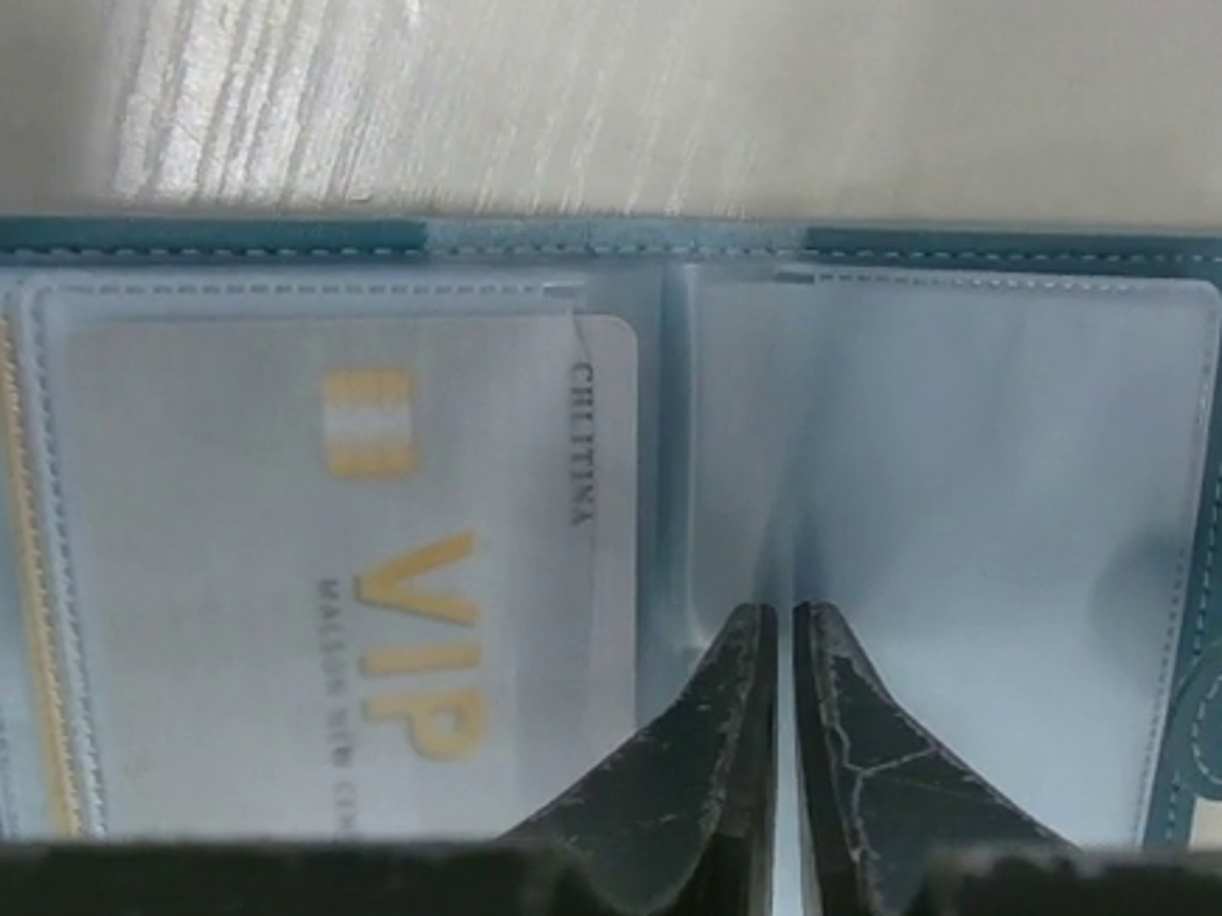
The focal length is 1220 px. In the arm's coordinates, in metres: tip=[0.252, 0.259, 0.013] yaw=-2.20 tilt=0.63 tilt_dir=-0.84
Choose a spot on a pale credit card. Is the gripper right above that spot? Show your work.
Pale credit card: at (341, 512)
Where the gripper would land: (773, 605)
Gap right in the picture ≈ -0.049 m
Gap up in the picture ≈ 0.019 m
Picture right, in the arm's axes = (cos(yaw), sin(yaw)) = (cos(-2.20), sin(-2.20)) = (-0.589, -0.808)
Picture up, in the arm's axes = (-sin(yaw), cos(yaw)) = (0.808, -0.589)
Move = gap right · picture right + gap up · picture up = -0.049 · (-0.589, -0.808) + 0.019 · (0.808, -0.589) = (0.044, 0.028) m
Goal = tip + move = (0.252, 0.259) + (0.044, 0.028) = (0.296, 0.287) m
Length of the move = √(0.044² + 0.028²) = 0.052 m
Lined up (within 0.02 m)? 0.052 ≥ 0.02, so no
